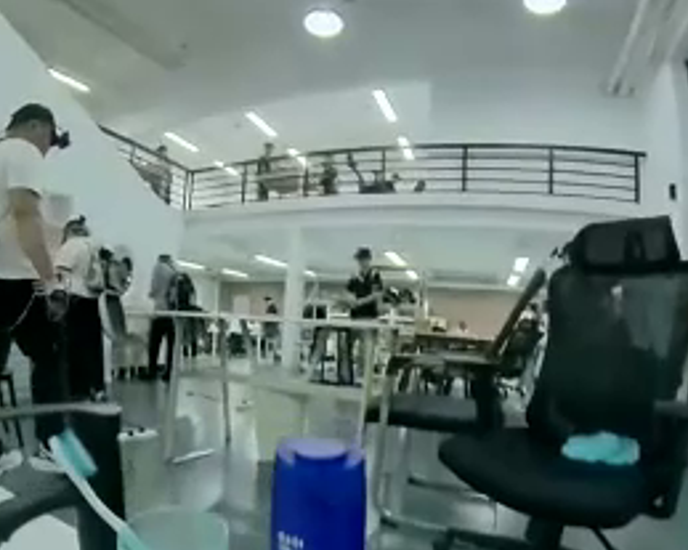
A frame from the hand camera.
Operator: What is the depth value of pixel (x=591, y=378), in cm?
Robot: 103
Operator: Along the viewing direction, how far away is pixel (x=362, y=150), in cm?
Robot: 672
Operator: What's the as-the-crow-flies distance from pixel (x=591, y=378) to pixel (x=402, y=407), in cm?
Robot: 61
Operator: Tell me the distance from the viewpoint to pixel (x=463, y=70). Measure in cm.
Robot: 598
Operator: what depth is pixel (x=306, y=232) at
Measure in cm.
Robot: 678
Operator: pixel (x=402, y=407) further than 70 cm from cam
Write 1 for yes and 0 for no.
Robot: 1
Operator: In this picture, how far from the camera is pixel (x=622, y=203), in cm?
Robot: 493
